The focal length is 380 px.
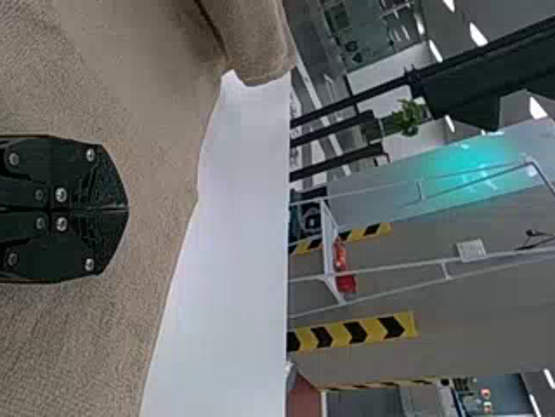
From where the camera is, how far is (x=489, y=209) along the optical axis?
2.17 m

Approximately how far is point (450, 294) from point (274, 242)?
1.77 metres

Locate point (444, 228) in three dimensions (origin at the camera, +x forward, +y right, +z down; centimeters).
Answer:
(221.4, 95.2, 11.4)

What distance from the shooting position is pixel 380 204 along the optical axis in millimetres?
2510

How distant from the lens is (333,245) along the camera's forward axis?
7.060 ft

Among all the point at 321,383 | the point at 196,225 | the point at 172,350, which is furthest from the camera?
the point at 321,383

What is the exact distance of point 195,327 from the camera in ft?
0.91

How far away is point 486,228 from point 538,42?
0.93 metres

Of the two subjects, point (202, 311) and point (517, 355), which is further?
point (517, 355)

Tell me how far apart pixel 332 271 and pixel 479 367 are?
1101 mm

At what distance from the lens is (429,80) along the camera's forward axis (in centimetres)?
197.3

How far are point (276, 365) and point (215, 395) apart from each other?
0.11 meters

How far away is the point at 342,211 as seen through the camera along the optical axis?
2.60 metres

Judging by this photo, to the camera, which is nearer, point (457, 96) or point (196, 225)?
point (196, 225)

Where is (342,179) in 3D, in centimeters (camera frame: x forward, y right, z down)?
(282.3, 47.3, -21.2)

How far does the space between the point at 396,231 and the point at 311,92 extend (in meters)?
3.67

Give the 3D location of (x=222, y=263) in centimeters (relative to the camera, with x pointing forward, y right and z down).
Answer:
(34.1, -5.0, 5.0)

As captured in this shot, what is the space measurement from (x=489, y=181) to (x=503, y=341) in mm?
891

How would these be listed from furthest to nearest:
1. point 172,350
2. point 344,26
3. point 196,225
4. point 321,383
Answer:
point 344,26, point 321,383, point 196,225, point 172,350

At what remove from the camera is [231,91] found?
48.0cm

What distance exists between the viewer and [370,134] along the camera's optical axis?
31.544 ft

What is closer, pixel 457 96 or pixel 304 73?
pixel 457 96

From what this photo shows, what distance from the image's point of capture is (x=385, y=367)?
233.2 centimetres
